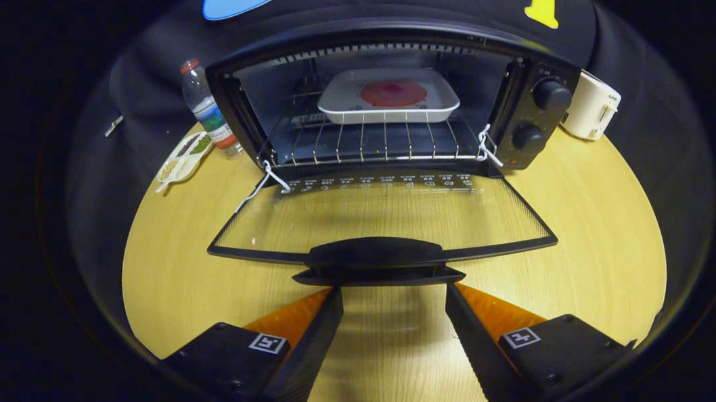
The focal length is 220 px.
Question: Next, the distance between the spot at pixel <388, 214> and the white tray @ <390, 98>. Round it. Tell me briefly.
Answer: Going straight from the spot at pixel <388, 214> to the white tray @ <390, 98> covers 6 inches.

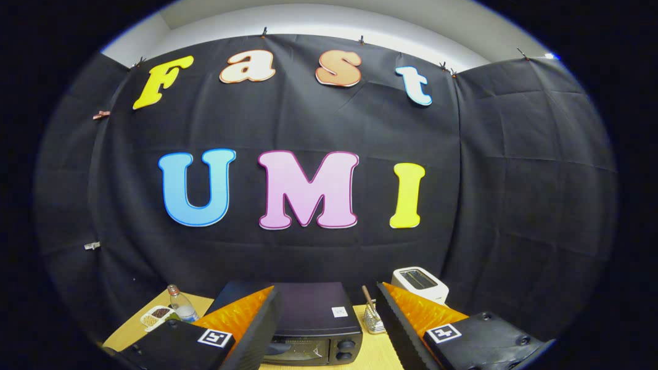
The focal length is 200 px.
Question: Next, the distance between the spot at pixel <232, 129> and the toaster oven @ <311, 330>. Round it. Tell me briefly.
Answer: Going straight from the spot at pixel <232, 129> to the toaster oven @ <311, 330> covers 31 inches.

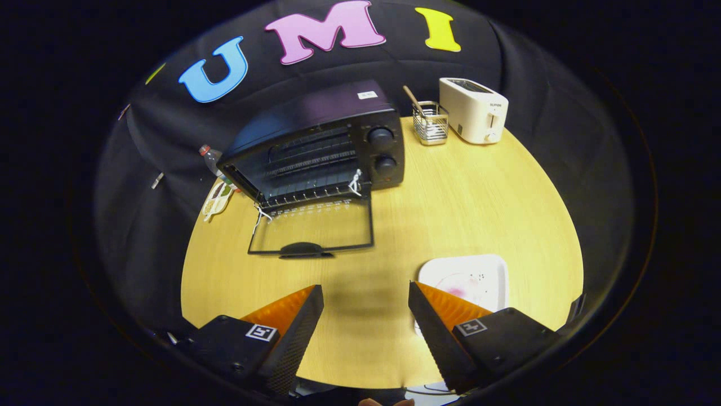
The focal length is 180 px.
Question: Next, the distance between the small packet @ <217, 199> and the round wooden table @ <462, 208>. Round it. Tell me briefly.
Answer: Going straight from the small packet @ <217, 199> to the round wooden table @ <462, 208> covers 29 inches.

